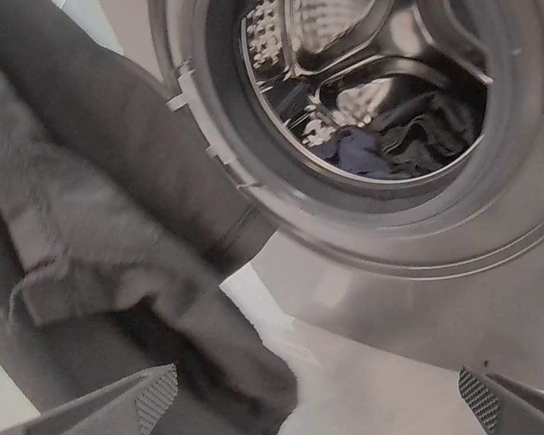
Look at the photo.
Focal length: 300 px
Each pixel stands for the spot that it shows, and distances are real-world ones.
Distance between pixel (x=510, y=152) and pixel (x=366, y=225) please

Approx. 6.7 inches

Which object, pixel (x=355, y=43) or pixel (x=510, y=152), has more distance to the camera?

Pixel (x=355, y=43)

Depth to pixel (x=343, y=6), please.

Approx. 17.3 inches

How much distance separates the camera from pixel (x=474, y=115)?

Approx. 10.5 inches

I need the actual distance from pixel (x=474, y=115) to pixel (x=355, y=43), not the on-screen one.

Approx. 11.3 inches

